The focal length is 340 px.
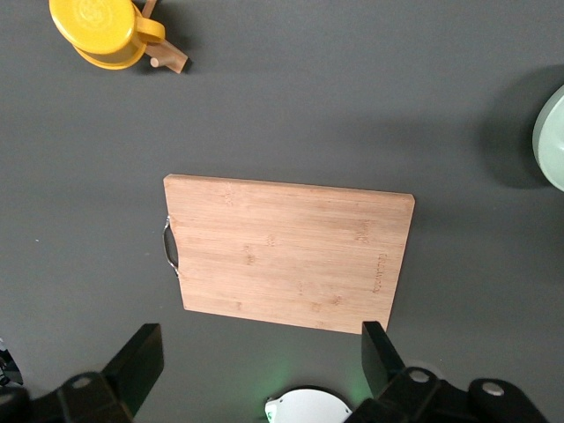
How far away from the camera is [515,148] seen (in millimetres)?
386

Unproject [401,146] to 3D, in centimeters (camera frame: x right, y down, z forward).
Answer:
(13.9, -8.2, 40.5)

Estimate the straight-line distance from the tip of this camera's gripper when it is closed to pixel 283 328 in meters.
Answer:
0.424

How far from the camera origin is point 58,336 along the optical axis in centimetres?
68.3

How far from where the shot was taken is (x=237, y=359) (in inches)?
24.55

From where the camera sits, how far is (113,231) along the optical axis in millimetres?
536

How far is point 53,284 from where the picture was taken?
61.5 cm

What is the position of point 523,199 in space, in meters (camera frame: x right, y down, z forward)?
(0.289, -0.019, 0.410)

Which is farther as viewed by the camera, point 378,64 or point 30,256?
point 30,256

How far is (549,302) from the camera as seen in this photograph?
0.469 meters

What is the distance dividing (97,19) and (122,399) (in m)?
0.315

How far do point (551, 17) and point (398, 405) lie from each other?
40.8 centimetres

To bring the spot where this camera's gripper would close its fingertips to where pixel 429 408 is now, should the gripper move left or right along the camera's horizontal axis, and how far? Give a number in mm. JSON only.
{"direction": "right", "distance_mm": 50}

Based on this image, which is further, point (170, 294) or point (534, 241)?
point (170, 294)

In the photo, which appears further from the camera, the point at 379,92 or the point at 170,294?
the point at 170,294

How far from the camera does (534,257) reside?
442 millimetres

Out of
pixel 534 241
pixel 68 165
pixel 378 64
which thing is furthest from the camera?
pixel 68 165

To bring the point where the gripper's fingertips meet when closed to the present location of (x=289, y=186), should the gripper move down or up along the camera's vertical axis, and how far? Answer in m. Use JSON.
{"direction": "up", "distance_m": 0.100}

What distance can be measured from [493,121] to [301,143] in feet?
0.710

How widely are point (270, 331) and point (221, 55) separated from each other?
1.400 ft

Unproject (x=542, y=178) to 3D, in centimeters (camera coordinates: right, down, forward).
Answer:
(30.1, -4.3, 39.5)

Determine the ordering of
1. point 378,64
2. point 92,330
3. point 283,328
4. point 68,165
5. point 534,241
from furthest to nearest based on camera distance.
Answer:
point 92,330 > point 283,328 > point 68,165 > point 534,241 > point 378,64

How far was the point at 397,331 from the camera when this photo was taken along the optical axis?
0.535 m

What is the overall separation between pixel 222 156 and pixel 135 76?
0.469 ft

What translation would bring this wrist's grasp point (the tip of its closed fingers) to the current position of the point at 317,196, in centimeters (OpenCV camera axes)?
(5.2, -8.7, 27.3)

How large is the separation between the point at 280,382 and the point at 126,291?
325mm

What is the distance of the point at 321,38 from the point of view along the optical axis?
36.7 cm
